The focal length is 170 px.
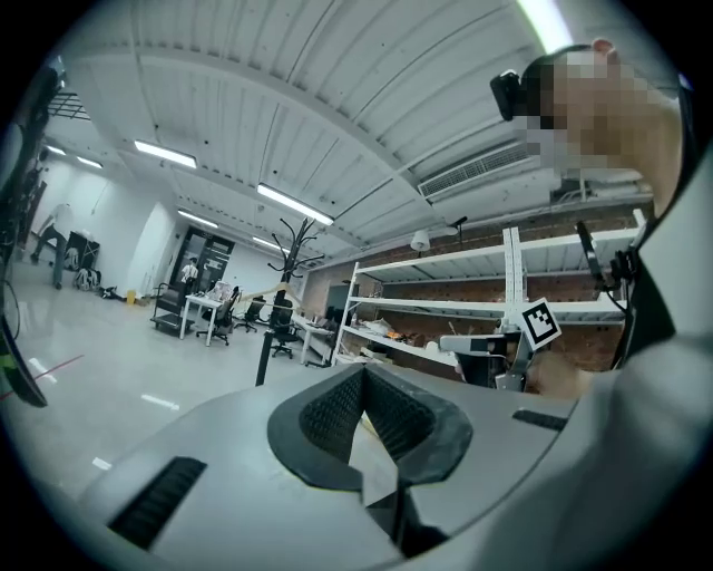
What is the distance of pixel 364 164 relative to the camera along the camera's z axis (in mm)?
1771

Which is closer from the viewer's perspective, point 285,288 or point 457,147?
point 285,288

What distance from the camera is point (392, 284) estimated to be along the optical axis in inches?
107.33

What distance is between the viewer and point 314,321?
4.319 meters

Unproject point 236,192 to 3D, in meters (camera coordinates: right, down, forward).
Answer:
(-2.137, -1.613, 2.362)

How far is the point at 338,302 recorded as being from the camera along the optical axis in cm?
319.3

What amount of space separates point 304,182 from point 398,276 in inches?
78.12

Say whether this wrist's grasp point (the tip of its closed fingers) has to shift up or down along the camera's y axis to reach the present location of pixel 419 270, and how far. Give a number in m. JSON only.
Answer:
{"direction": "up", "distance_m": 0.213}

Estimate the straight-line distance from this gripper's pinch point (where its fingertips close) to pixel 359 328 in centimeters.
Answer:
203.8

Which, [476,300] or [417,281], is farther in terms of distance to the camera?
[417,281]

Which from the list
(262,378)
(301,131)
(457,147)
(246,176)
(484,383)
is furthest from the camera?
(246,176)

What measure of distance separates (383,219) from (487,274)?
1.906 meters

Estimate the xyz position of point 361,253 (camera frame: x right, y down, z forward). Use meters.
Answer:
(0.066, -0.691, 3.767)

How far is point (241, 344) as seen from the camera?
10.144 feet

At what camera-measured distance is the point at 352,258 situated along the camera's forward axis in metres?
4.100

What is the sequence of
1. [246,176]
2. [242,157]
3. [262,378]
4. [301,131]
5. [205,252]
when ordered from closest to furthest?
[262,378]
[301,131]
[242,157]
[246,176]
[205,252]

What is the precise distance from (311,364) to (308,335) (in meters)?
0.586

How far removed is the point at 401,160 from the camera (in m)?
1.596

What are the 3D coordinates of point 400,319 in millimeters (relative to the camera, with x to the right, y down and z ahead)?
(616, 521, 2409)

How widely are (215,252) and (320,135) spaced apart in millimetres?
5508

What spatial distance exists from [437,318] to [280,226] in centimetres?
411.4

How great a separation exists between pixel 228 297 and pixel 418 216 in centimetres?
413.5

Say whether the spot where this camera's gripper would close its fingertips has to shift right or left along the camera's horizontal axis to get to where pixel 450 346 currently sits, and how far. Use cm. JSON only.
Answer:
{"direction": "right", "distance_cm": 15.0}

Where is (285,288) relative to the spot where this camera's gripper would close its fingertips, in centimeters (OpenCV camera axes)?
(-44.7, -2.9, 85.8)

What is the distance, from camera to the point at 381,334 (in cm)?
203.6

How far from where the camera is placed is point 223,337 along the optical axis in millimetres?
3031
